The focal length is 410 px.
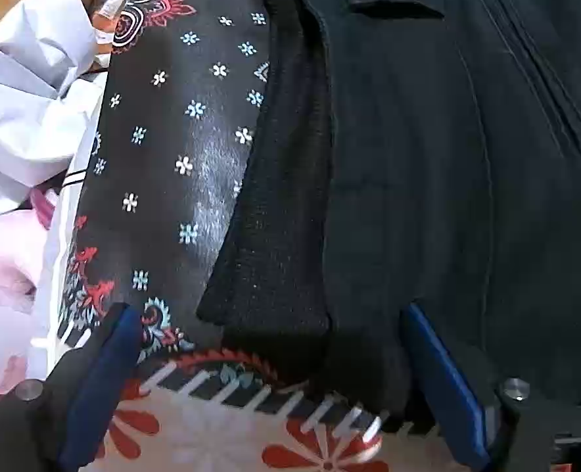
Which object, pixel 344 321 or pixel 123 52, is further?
pixel 123 52

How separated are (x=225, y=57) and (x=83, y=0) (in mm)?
185

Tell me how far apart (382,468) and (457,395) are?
1.88 inches

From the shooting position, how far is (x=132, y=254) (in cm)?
12.5

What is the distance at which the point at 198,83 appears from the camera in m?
0.136

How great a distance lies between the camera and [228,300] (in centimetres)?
11.6

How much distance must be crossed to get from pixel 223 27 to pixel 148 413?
5.62 inches

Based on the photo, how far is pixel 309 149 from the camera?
12.5 cm

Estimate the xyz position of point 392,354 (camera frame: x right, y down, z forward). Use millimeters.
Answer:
(28, 33, 106)

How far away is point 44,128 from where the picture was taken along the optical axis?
0.655 feet

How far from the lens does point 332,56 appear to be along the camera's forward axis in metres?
0.129

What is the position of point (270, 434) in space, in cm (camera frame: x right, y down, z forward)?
(-0.5, 6.0, 11.2)

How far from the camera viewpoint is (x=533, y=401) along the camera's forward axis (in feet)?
0.224

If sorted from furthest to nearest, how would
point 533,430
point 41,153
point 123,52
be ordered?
point 41,153 > point 123,52 > point 533,430

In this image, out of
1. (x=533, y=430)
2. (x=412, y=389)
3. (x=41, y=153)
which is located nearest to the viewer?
(x=533, y=430)

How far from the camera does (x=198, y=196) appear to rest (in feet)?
0.418

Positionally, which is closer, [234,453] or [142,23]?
[234,453]

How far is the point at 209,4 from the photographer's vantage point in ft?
0.481

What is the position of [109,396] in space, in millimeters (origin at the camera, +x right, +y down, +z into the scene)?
(-44, 41, 88)

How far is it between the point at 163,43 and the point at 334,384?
0.136m

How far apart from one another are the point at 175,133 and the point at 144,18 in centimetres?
5.9

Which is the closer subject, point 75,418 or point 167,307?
point 75,418

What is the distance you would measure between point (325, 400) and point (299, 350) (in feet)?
0.066
